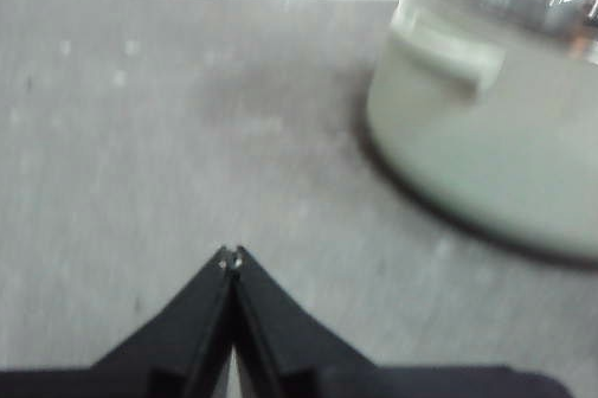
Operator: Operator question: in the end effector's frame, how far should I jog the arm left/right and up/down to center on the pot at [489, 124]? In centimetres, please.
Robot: Right: 14.9cm and down: 2.1cm
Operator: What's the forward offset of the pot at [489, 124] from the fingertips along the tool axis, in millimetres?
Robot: ~183mm
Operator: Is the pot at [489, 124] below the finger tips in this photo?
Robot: No
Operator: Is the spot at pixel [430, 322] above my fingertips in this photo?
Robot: No
